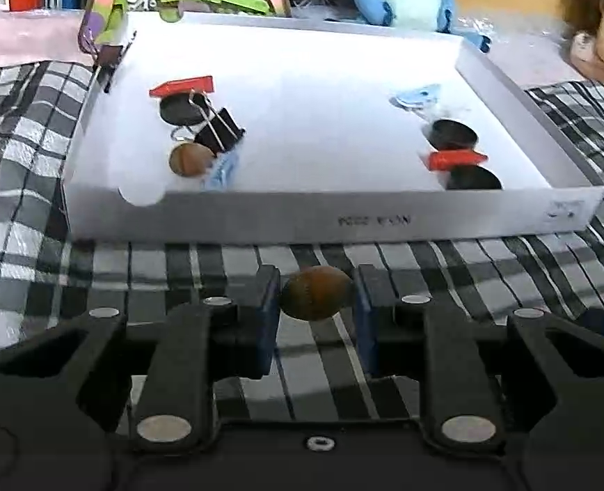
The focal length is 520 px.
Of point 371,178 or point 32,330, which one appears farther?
point 371,178

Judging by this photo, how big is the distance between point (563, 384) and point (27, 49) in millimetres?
426

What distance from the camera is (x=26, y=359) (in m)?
0.079

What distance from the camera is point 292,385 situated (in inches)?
7.99

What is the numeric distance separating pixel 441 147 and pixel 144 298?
0.217 meters

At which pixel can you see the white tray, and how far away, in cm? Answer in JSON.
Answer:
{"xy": [323, 217], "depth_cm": 24.5}

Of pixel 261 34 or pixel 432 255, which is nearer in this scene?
pixel 432 255

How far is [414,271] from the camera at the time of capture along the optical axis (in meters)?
0.252

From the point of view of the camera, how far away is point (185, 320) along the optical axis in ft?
0.313

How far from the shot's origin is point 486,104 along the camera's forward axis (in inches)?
15.62

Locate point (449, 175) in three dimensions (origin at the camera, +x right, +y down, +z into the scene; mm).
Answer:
(92, -42, 313)

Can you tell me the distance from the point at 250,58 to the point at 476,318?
26.3 cm

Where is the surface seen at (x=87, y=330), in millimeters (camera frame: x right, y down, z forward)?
(-39, 16, 88)

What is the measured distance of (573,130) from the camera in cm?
37.8

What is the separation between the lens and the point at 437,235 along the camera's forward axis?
267 millimetres

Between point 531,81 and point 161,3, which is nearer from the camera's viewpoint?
point 161,3

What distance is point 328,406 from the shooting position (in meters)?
0.198

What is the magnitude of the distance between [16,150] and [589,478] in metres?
0.292
